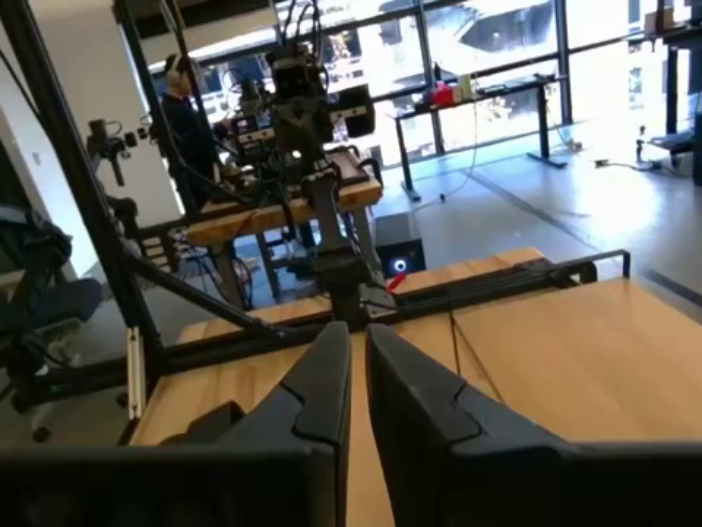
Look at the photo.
Could you estimate how far the point at <593, 110> is from the camera in cm? Use a full sentence. -> The point at <593, 110> appears at a camera distance of 423.8 centimeters.
the point at <2, 366> vs the point at <417, 461>, which is further away
Use a full sentence. -> In this photo, of the point at <2, 366> and the point at <417, 461>, the more distant one is the point at <2, 366>.
How far back from the lens is the point at <512, 199> in cm? Use a full sentence. -> The point at <512, 199> appears at a camera distance of 366.4 centimeters.
What's the distance between the point at <404, 239> and the point at <361, 381> in cm? Use a full sentence. -> Going straight from the point at <404, 239> to the point at <361, 381> covers 150.9 centimeters.
Kindly provide the distance between the point at <417, 461> and the point at <593, 110>. (Unit: cm) Use a full sentence. -> The segment joining the point at <417, 461> and the point at <593, 110> has a length of 485.0 centimeters.
Of the two, the point at <549, 271> and the point at <404, 239>, which is closest to the camera? Use a full sentence. -> Between the point at <549, 271> and the point at <404, 239>, the one closer to the camera is the point at <549, 271>.
What's the camera depth reading for the point at <361, 381> in cm? Use a full sentence. -> The z-distance from the camera to the point at <361, 381> is 71.2 centimeters.
